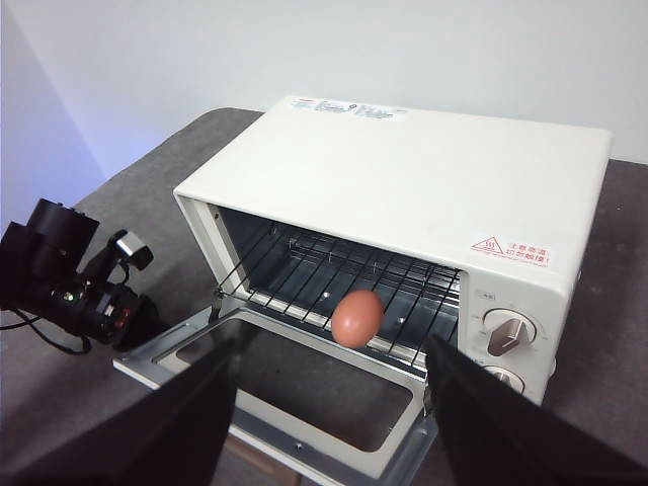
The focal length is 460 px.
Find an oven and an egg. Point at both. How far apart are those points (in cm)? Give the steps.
Oven: at (453, 215), depth ~ 35.9 cm
Egg: at (356, 318), depth ~ 42.7 cm
Difference in the image plane ~ 11.7 cm
Depth difference = 42.7 - 35.9 = 6.8 cm
Straight-line distance = sqrt(difference in the image plane**2 + depth difference**2) = sqrt(11.7**2 + 6.8**2) = 13.5 cm
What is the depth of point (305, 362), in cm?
51.9
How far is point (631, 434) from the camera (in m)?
0.407
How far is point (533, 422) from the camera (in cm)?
7.8
